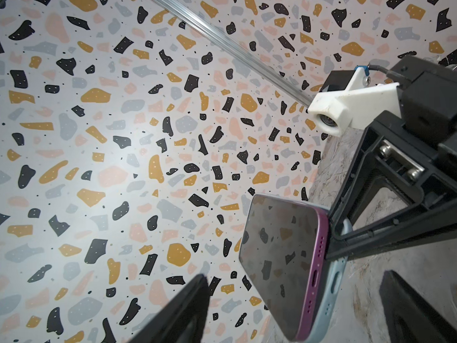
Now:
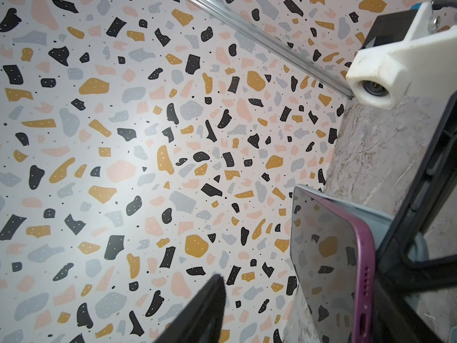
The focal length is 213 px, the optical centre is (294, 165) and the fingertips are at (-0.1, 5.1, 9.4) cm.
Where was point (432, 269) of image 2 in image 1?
[350, 239]
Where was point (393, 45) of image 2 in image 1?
[338, 92]
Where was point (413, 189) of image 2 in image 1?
[344, 188]
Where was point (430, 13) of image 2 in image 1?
[364, 73]
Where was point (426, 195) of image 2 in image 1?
[350, 191]
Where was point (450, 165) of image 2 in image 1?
[365, 172]
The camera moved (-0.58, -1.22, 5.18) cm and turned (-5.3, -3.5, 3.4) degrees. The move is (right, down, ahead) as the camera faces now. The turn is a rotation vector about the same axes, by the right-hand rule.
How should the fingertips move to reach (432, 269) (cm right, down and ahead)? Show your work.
Match in image 1: (350, 239)
Lens distortion: small
With the camera's turn undone = (350, 239) rotated by (5.3, 3.5, -3.4) degrees = (366, 215)
Disparity in x = 366 - 432 = -66 px
Pixels from centre = 366 - 294 = 72 px
Depth = (focal length * move right - pixels from centre * move ahead) / disparity = (213 * (-0.58) - 72 * 5.18) / (-66) = (-123.54 - 372.96) / (-66) = -496.5 / (-66) = 7.5 cm
Right of the camera ~ 4.9 cm
Down from the camera ~ 3.4 cm
Offset = (right, down, depth) - fingertips = (4.9, 3.4, 7.5) - (-0.1, 5.1, 9.4) = (5.0, -1.7, -1.9) cm
Between the fingers? no
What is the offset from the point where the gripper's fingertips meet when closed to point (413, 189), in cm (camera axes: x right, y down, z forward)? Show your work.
Match in image 1: (344, 188)
Lens distortion: small
With the camera's turn undone = (344, 188) rotated by (5.3, 3.5, -3.4) degrees = (358, 165)
Disparity in x = 358 - 413 = -55 px
Pixels from centre = 358 - 294 = 64 px
Depth = (focal length * move right - pixels from centre * move ahead) / disparity = (213 * (-0.58) - 64 * 5.18) / (-55) = (-123.54 - 331.52) / (-55) = -455.06 / (-55) = 8.3 cm
Right of the camera = (x - centre x) * depth / focal length = (413 - 294) * 8.3 / 213 = 4.6 cm
Down from the camera = (y - centre y) * depth / focal length = (189 - 165) * 8.3 / 213 = 0.9 cm
Offset = (right, down, depth) - fingertips = (4.6, 0.9, 8.3) - (-0.1, 5.1, 9.4) = (4.7, -4.2, -1.1) cm
Between the fingers? no
